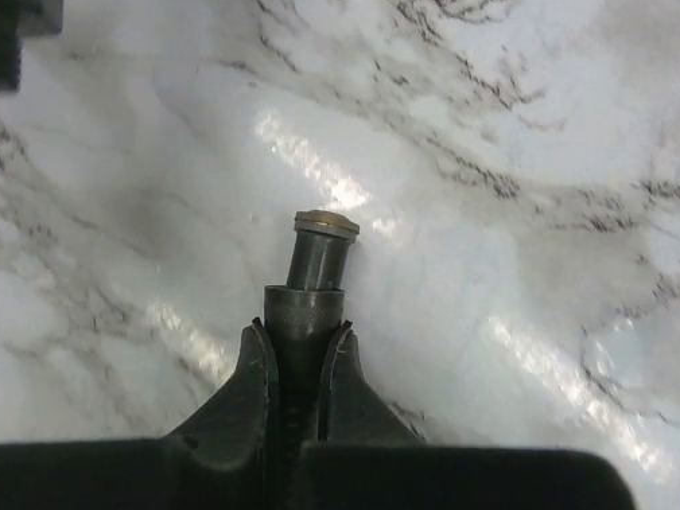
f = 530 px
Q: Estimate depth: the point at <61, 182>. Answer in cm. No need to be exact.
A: 16 cm
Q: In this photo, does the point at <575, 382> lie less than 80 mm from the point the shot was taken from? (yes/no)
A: No
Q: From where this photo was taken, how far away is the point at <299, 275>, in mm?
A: 137 mm
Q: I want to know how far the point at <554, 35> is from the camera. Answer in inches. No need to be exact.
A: 6 in
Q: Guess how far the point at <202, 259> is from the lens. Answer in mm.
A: 161 mm
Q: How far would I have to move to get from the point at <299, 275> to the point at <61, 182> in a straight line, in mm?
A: 87 mm
